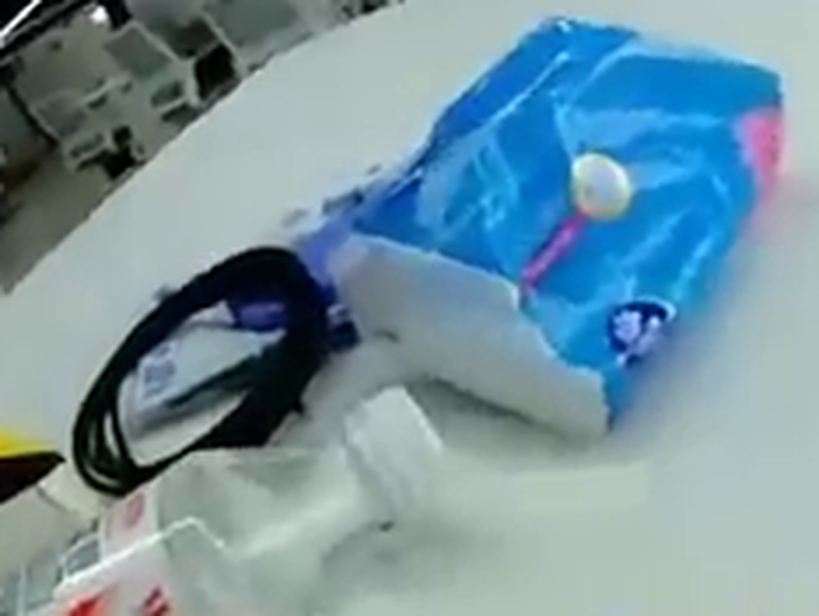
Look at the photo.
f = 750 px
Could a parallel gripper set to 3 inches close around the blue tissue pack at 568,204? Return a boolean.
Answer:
false
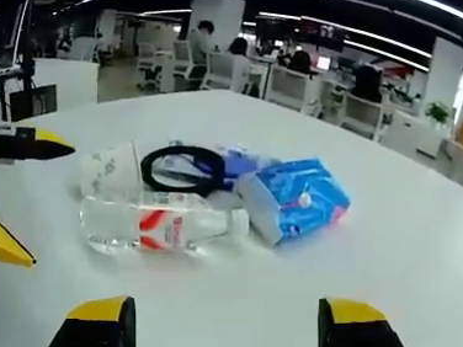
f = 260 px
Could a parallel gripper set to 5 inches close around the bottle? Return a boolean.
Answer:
true
